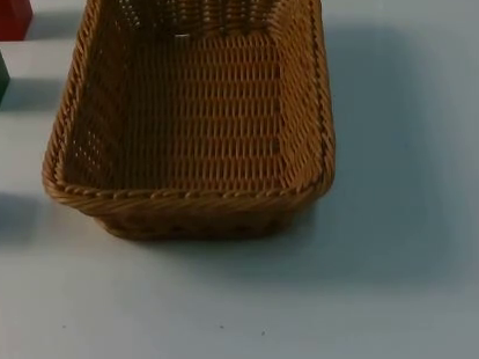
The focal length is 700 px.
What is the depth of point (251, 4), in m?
0.66
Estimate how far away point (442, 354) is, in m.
0.45
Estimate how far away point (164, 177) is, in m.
0.56
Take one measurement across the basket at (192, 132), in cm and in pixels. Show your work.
Actual size ≈ 19.7 cm
Edge pixels: (63, 100), (329, 100)
Size in the image = 329 - 63 = 266 px
